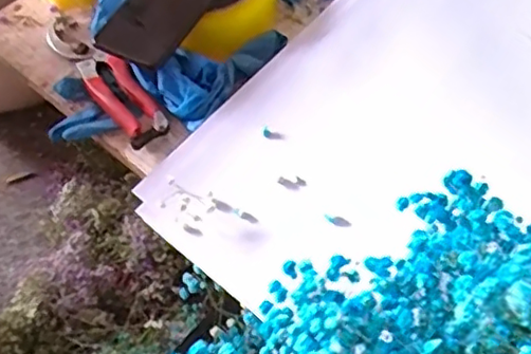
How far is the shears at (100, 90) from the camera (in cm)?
62.6
